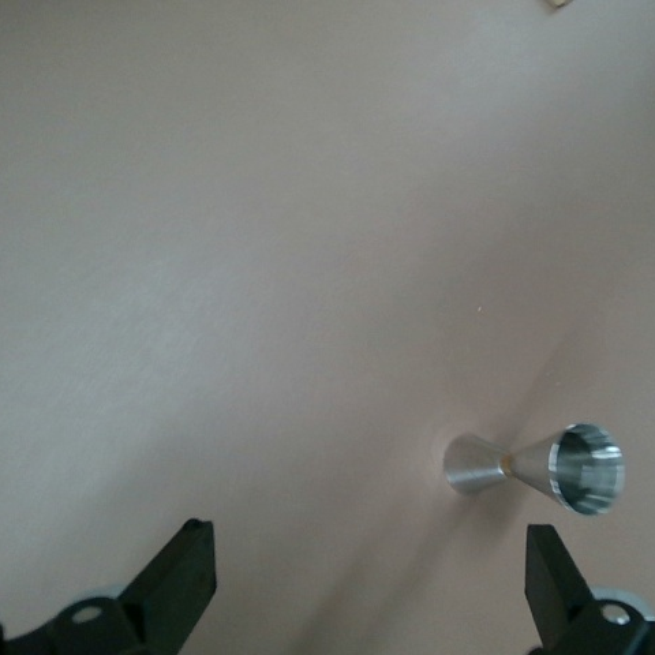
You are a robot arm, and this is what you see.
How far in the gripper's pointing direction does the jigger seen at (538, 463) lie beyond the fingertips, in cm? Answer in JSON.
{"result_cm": 11.9}
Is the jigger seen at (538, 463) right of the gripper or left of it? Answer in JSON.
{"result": "right"}
